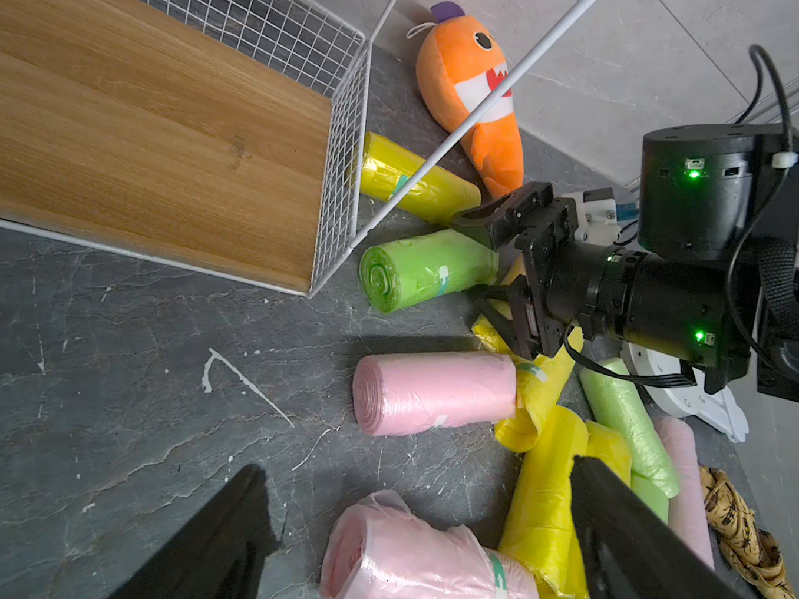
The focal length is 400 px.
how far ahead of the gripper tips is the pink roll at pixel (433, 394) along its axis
14.4 cm
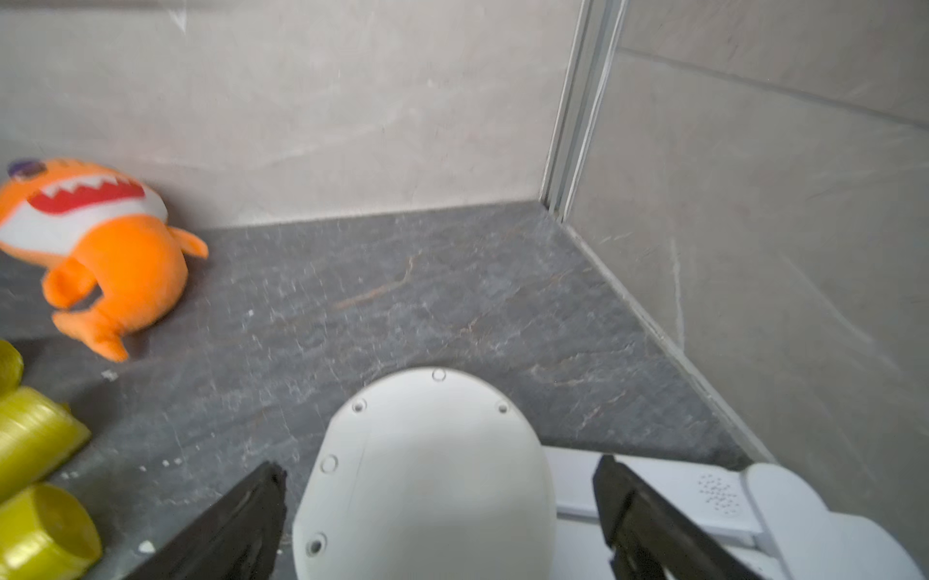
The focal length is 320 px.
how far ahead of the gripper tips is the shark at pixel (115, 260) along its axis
19.5 cm
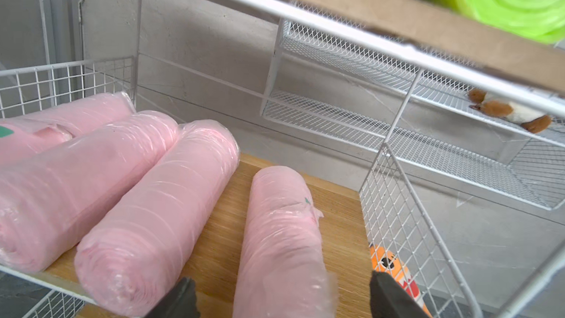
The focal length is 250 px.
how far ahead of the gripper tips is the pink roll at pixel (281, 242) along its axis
4.0 cm
